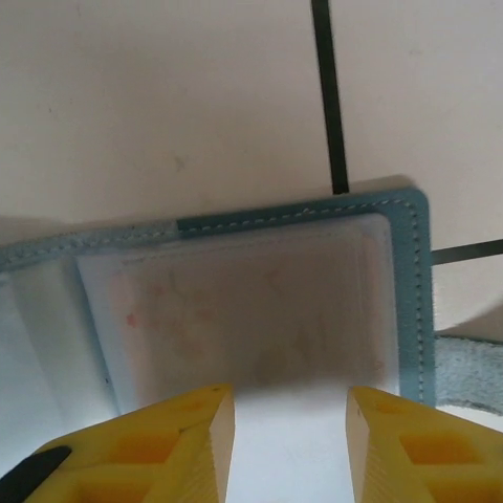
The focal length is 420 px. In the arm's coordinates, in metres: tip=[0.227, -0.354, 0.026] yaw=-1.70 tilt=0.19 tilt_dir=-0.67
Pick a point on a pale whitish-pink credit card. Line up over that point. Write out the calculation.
Pale whitish-pink credit card: at (256, 315)
Spot straight below the gripper: (286, 382)
Gap right in the image ≈ -0.007 m
Gap up in the image ≈ 0.017 m
Image right, in the arm's axes = (cos(yaw), sin(yaw)) = (cos(-1.70), sin(-1.70)) = (-0.129, -0.992)
Image up, in the arm's axes = (-sin(yaw), cos(yaw)) = (0.992, -0.129)
Move = gap right * image right + gap up * image up = -0.007 * (-0.129, -0.992) + 0.017 * (0.992, -0.129) = (0.018, 0.005) m
Target = tip + move = (0.227, -0.354) + (0.018, 0.005) = (0.245, -0.349) m
Length of the move = sqrt(0.018^2 + 0.005^2) = 0.019 m
Lined up before the move (within 0.02 m)? 0.019 < 0.02, so yes
